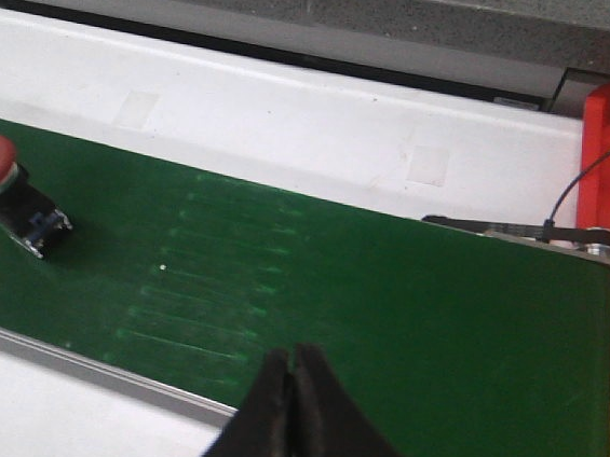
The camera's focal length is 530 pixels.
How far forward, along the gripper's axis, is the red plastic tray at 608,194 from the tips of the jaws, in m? Approximately 0.308 meters.
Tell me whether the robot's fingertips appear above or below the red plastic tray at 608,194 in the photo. Below.
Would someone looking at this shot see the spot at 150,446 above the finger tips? No.
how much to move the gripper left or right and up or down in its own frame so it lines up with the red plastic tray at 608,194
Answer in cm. 24.3 centimeters right, then 3.9 centimeters down.
